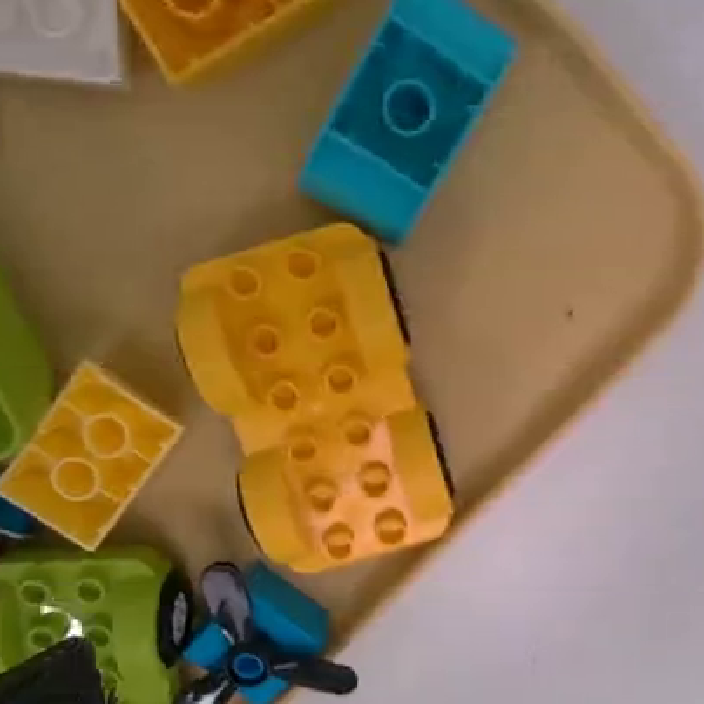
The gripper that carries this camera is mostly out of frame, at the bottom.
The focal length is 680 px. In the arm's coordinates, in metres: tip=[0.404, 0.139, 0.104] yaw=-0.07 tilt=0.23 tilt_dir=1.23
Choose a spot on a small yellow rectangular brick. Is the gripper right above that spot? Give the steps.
Small yellow rectangular brick: at (91, 459)
Spot straight below the gripper: (412, 461)
Gap right in the picture ≈ -0.091 m
Gap up in the picture ≈ 0.003 m
Picture right, in the arm's axes = (cos(yaw), sin(yaw)) = (cos(-0.07), sin(-0.07)) = (0.998, -0.070)
Picture up, in the arm's axes = (-sin(yaw), cos(yaw)) = (0.070, 0.998)
Move = gap right * picture right + gap up * picture up = -0.091 * (0.998, -0.070) + 0.003 * (0.070, 0.998) = (-0.091, 0.009) m
Target = tip + move = (0.404, 0.139) + (-0.091, 0.009) = (0.313, 0.148) m
Length of the move = sqrt((-0.091)^2 + 0.009^2) = 0.091 m
Lined up (within 0.02 m)? 0.091 >= 0.02, so no
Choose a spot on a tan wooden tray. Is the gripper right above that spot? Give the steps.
Tan wooden tray: at (694, 229)
Spot straight below the gripper: (412, 461)
Gap right in the picture ≈ 0.086 m
Gap up in the picture ≈ 0.064 m
Picture right, in the arm's axes = (cos(yaw), sin(yaw)) = (cos(-0.07), sin(-0.07)) = (0.998, -0.070)
Picture up, in the arm's axes = (-sin(yaw), cos(yaw)) = (0.070, 0.998)
Move = gap right * picture right + gap up * picture up = 0.086 * (0.998, -0.070) + 0.064 * (0.070, 0.998) = (0.090, 0.058) m
Target = tip + move = (0.404, 0.139) + (0.090, 0.058) = (0.494, 0.197) m
Length of the move = sqrt(0.090^2 + 0.058^2) = 0.107 m
Lined up (within 0.02 m)? 0.107 >= 0.02, so no
